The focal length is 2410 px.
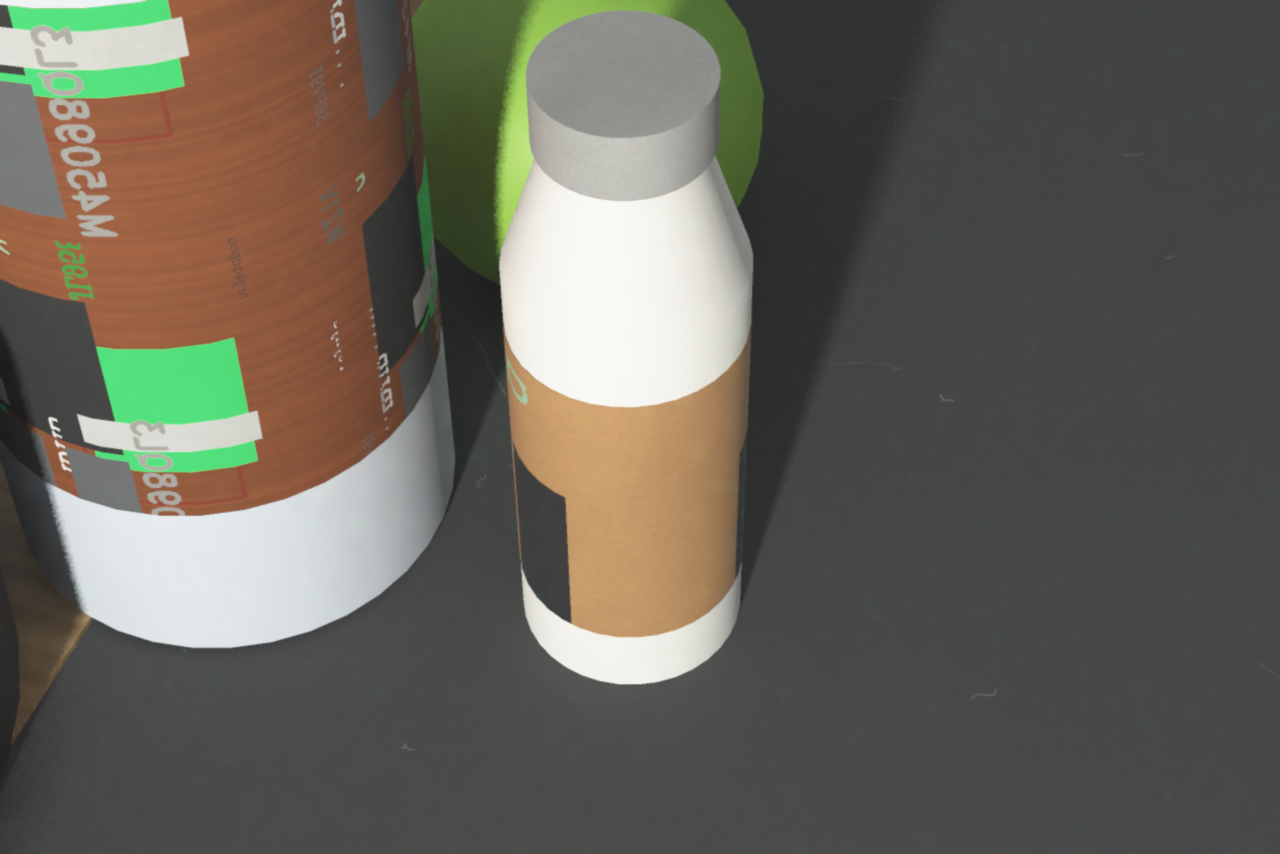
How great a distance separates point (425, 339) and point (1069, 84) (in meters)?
0.20

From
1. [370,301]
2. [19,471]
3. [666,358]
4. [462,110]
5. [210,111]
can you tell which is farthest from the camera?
[462,110]

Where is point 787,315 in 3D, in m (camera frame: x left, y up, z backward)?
(-0.032, 0.024, -0.520)

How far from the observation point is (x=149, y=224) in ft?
1.24

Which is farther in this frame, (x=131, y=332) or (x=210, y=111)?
(x=131, y=332)

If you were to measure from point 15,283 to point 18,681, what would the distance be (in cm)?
9.6

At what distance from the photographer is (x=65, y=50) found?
1.151 feet

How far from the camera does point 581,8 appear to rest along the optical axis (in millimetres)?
476

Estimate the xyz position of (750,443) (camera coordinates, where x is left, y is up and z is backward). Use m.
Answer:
(-0.023, -0.003, -0.496)

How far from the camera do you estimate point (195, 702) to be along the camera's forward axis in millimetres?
455

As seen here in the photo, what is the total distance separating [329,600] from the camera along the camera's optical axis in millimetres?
461

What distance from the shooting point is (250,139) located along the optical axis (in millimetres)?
372

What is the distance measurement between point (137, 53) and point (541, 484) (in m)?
0.11

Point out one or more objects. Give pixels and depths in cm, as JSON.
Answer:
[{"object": "bottle", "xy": [627, 352], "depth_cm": 38.8}]

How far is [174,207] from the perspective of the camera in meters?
0.38

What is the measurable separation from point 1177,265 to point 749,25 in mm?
123

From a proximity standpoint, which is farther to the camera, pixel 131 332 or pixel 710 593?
pixel 710 593

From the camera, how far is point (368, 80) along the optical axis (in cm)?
38.6
